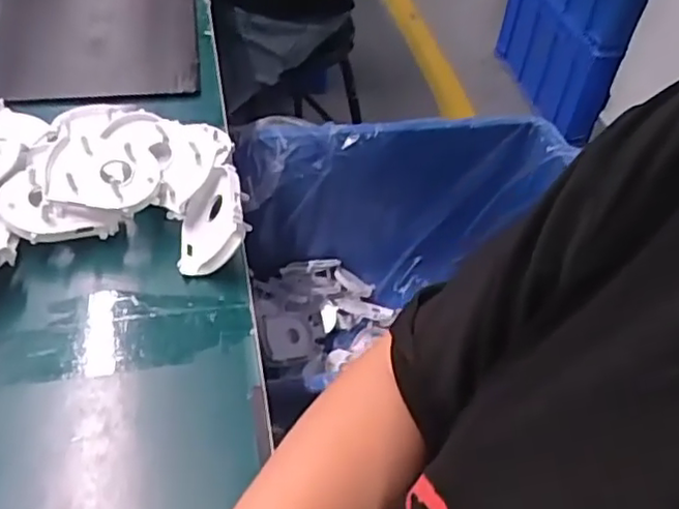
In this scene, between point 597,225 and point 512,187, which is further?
point 512,187

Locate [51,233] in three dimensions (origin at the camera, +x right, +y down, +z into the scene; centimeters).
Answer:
(-21.2, -1.6, 49.1)

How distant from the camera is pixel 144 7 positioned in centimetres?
77.0

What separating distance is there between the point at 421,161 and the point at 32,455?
649 mm

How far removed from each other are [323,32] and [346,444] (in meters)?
0.91

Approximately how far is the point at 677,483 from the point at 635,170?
116 mm

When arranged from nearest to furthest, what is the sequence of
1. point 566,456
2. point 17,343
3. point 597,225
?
point 566,456
point 597,225
point 17,343

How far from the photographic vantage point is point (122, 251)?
0.55 meters

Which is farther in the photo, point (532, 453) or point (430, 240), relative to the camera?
point (430, 240)

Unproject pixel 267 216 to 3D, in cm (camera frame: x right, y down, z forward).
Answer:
(-9.8, -5.1, 91.5)

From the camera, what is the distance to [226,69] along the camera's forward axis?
3.515 feet

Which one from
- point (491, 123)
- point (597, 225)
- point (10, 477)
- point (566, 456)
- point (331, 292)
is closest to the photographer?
point (566, 456)

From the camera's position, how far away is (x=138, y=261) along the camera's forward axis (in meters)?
0.55

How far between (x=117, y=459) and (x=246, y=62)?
0.80 m

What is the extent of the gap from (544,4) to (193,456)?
1412 millimetres

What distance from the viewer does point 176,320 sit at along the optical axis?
18.69 inches

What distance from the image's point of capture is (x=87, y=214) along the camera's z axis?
498 millimetres

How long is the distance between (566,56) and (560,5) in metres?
0.11

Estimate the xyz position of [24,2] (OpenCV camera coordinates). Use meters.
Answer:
(-0.352, -0.281, 0.746)

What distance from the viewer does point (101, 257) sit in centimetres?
53.8

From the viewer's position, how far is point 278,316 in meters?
0.95

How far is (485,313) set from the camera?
322mm
